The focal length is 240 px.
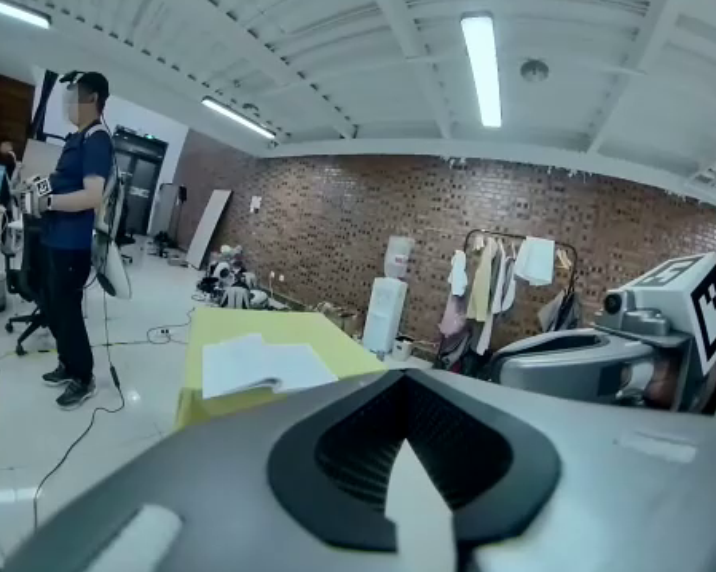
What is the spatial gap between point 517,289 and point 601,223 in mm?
1176

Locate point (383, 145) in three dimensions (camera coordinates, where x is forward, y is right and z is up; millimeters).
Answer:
(2971, 311, 1931)

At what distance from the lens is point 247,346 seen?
2.362 ft

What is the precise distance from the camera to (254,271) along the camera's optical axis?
430.5cm

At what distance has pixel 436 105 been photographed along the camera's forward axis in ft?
6.552

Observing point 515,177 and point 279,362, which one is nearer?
point 279,362

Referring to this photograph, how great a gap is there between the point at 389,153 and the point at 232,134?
299.3cm

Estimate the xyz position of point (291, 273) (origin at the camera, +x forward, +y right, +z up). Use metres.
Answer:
(3.820, -1.062, 0.190)

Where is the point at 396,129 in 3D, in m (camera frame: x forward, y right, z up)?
(2.877, 0.479, 2.152)

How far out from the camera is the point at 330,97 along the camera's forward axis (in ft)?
8.481

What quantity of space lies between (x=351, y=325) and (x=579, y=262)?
2.593 metres

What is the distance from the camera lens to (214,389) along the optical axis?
518mm

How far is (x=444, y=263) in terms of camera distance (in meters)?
2.611

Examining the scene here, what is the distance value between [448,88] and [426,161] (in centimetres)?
93.4

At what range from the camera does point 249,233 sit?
4425mm

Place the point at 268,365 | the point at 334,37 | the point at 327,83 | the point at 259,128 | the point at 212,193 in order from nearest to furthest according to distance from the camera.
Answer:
the point at 268,365 < the point at 334,37 < the point at 327,83 < the point at 259,128 < the point at 212,193

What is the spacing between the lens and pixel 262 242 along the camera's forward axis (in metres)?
4.214

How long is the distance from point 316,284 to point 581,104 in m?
3.861

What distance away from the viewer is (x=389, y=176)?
2935 mm

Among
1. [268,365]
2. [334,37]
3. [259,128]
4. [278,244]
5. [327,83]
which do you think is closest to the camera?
[268,365]

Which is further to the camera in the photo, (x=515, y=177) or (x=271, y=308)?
(x=271, y=308)

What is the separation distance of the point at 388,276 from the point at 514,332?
1.521 meters
